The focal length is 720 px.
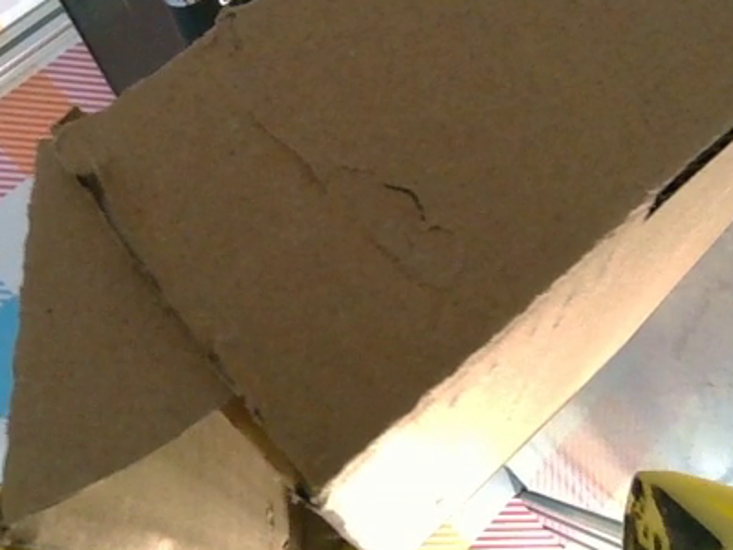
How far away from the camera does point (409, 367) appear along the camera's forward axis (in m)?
0.075

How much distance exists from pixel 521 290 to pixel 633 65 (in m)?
0.033

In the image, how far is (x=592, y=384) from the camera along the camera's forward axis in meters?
0.429

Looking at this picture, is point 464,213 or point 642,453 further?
point 642,453

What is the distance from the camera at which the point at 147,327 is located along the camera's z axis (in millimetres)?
75

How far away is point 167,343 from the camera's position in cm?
7.5

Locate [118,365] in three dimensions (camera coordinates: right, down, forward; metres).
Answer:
(-0.026, 0.009, 0.074)

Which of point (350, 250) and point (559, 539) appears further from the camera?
point (559, 539)

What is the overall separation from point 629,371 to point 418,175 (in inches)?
13.06

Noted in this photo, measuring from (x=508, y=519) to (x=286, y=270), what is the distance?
805mm

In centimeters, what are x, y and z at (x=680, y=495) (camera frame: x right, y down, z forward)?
(3.5, 2.5, 8.4)

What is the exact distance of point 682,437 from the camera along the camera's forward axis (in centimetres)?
39.3

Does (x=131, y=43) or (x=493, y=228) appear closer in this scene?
(x=493, y=228)

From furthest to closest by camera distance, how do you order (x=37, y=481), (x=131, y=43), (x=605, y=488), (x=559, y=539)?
(x=559, y=539), (x=605, y=488), (x=131, y=43), (x=37, y=481)

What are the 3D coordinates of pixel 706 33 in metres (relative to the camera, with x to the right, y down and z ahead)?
(0.042, -0.030, 0.089)

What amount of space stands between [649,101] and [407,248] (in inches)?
1.37

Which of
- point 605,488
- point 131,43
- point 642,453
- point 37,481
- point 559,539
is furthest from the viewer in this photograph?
point 559,539

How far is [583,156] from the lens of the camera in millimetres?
84

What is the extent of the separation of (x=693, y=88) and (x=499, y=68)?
0.076ft

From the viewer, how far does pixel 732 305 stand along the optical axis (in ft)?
0.911

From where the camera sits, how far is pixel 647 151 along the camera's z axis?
0.274ft

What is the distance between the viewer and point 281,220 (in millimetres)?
80
